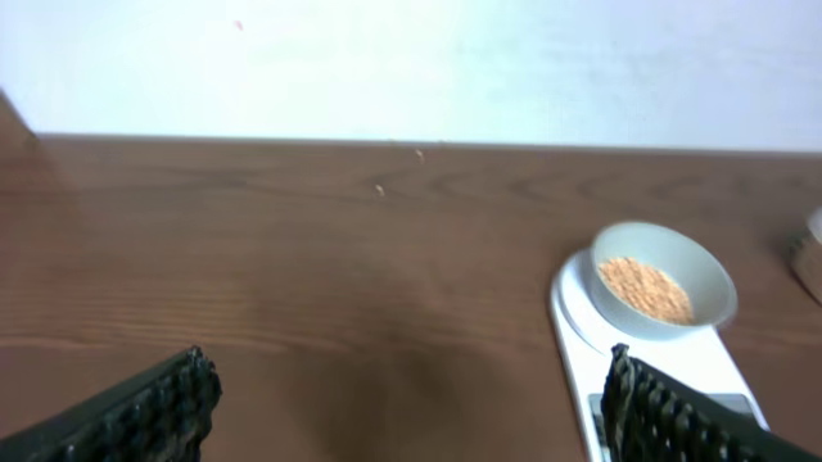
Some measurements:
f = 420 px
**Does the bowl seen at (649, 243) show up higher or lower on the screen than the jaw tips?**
The bowl seen at (649, 243) is higher in the picture.

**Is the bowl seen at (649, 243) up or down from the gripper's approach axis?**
In the gripper frame, pointing straight at the bowl seen at (649, 243) requires the gripper to move down.

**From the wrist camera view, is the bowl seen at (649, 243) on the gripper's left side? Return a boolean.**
False

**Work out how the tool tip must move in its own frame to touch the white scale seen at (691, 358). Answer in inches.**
Go 9.9 in right, 7.7 in down and 8.5 in forward.

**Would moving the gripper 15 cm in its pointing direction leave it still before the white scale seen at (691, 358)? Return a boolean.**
True

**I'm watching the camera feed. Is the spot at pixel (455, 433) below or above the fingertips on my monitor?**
In the shot, the spot at pixel (455, 433) is below the fingertips.

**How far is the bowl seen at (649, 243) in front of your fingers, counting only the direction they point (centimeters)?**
That'd be 29.5 cm.

